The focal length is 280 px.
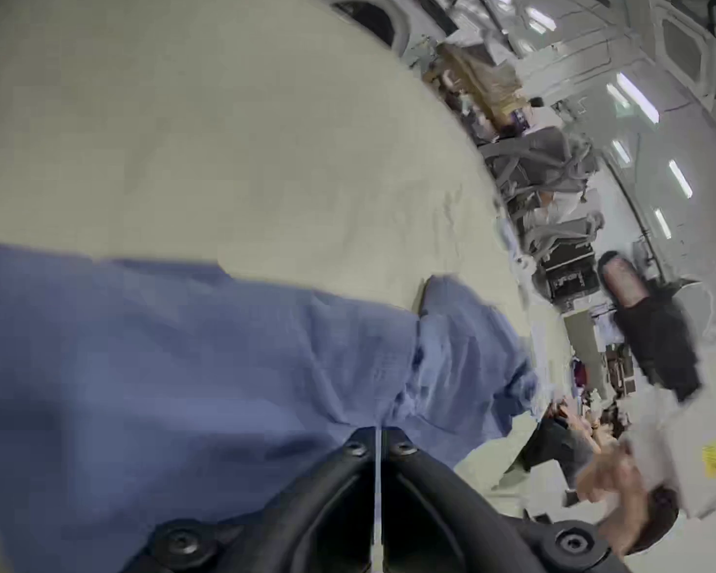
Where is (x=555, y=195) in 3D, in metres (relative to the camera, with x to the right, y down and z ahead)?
(1.369, -0.665, 1.564)

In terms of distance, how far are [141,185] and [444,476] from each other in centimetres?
17.6

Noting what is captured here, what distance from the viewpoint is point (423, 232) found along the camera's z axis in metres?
0.31

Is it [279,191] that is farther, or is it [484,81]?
[484,81]

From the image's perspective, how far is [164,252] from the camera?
109 mm

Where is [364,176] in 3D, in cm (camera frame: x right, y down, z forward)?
(0.5, -10.8, 25.9)

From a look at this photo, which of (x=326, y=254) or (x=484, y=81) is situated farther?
(x=484, y=81)

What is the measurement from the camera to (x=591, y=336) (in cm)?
250.7

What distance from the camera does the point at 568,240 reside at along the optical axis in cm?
163.7

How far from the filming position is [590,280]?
4.84 m

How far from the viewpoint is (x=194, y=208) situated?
12.7 cm

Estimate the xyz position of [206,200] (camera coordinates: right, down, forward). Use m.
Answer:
(-0.082, -0.047, 0.133)

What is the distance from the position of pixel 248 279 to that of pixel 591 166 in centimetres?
166.5

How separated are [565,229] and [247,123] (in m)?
2.09

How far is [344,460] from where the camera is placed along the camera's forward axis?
7.9 centimetres

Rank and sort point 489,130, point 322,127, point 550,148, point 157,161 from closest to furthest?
point 157,161 → point 322,127 → point 550,148 → point 489,130

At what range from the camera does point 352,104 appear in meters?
0.30

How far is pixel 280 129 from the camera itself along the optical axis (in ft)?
0.64

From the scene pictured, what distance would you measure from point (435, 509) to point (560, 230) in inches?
83.78

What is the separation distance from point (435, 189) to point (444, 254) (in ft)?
0.41

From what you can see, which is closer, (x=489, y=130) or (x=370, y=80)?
(x=370, y=80)

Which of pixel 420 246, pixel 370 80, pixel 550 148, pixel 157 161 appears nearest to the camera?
pixel 157 161

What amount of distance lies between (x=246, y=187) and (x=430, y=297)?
0.18 metres
